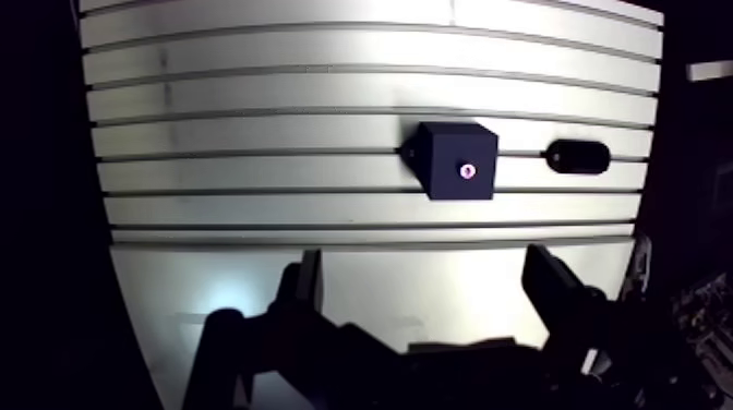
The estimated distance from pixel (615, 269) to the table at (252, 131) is 58cm.
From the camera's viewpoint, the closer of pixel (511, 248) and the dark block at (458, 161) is the dark block at (458, 161).
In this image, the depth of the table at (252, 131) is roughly 49cm.
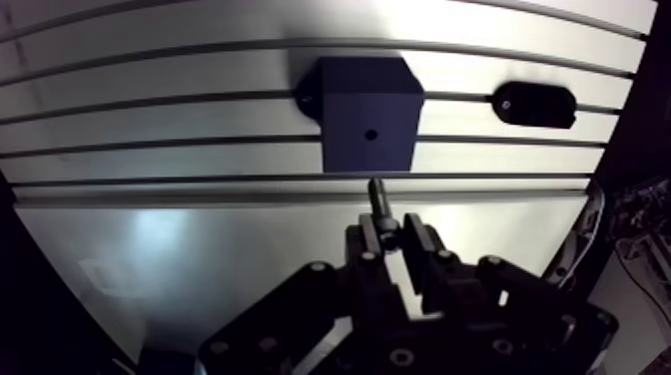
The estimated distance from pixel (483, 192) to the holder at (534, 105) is 14cm.
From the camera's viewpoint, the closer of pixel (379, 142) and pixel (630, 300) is pixel (379, 142).
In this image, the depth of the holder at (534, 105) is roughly 33cm.
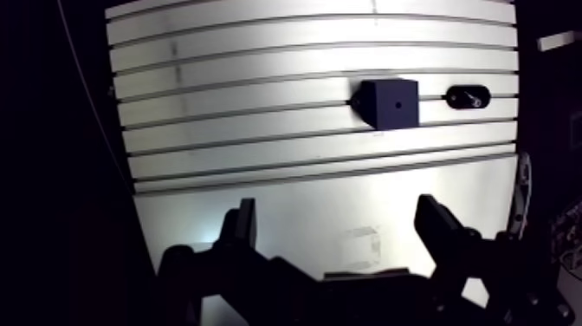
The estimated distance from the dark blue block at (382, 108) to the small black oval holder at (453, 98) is 18cm.
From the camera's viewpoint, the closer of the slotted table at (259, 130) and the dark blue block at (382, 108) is the dark blue block.
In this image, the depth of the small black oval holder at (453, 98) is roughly 55cm.
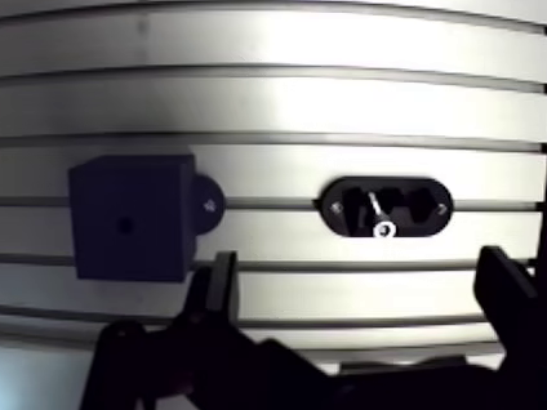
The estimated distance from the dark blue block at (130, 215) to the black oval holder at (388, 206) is 18cm.
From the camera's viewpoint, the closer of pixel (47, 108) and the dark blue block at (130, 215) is the dark blue block at (130, 215).
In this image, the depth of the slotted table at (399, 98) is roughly 36cm.
